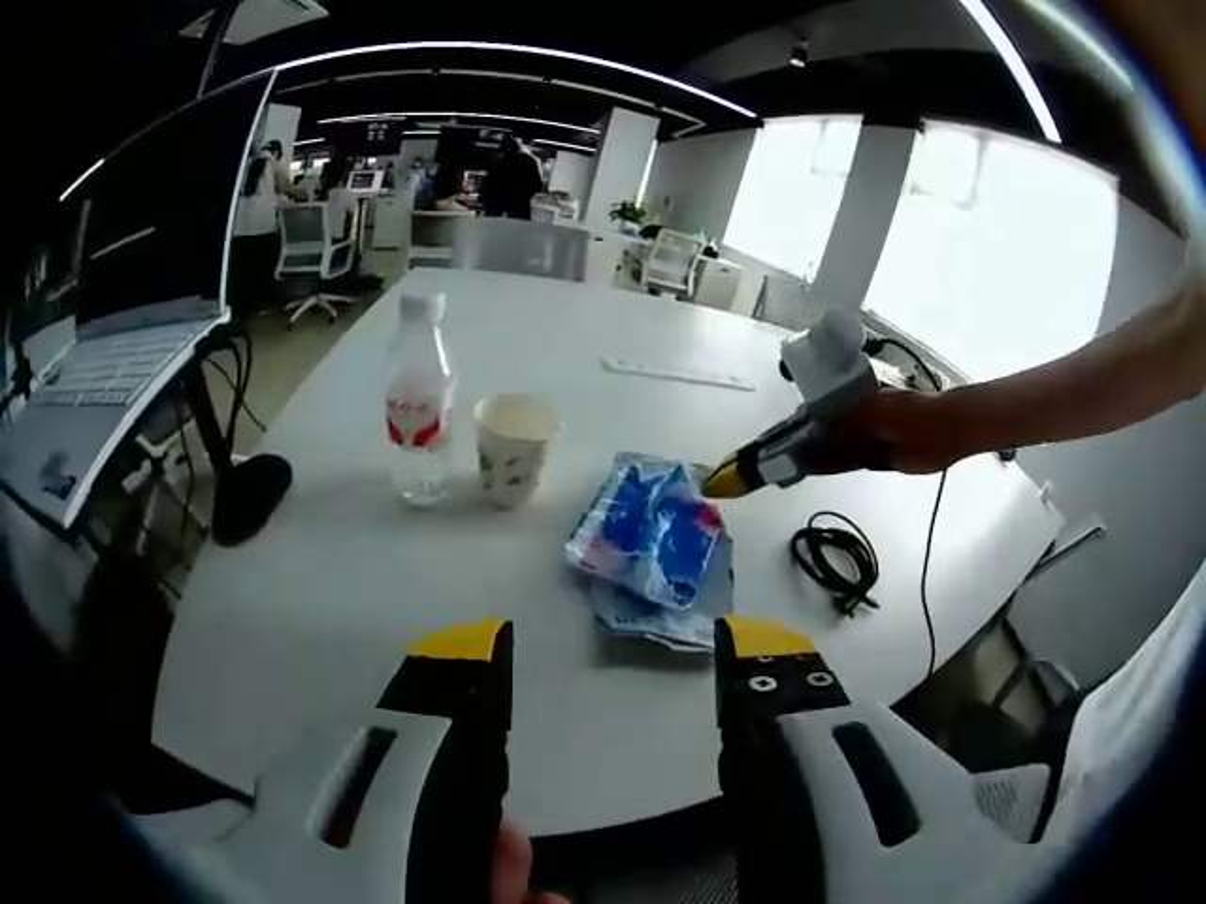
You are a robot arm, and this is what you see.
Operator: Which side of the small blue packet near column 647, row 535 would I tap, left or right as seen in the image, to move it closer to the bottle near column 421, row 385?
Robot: right
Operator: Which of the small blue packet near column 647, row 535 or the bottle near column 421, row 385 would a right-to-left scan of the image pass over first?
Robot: the small blue packet
